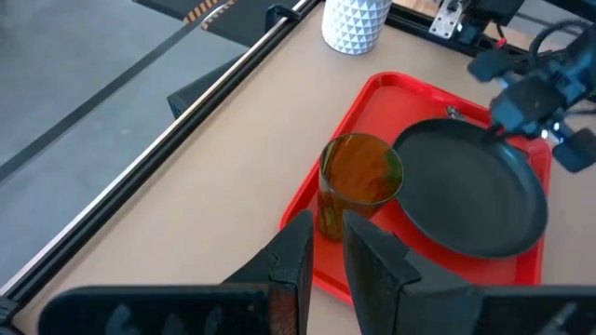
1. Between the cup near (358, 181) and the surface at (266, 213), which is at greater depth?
the surface at (266, 213)
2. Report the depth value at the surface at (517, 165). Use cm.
roughly 47.0 cm
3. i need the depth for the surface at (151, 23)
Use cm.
roughly 186.8 cm
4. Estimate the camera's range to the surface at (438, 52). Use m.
roughly 0.593 m
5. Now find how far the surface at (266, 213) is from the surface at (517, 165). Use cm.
roughly 39.7 cm
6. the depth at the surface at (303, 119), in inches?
roughly 20.2 in
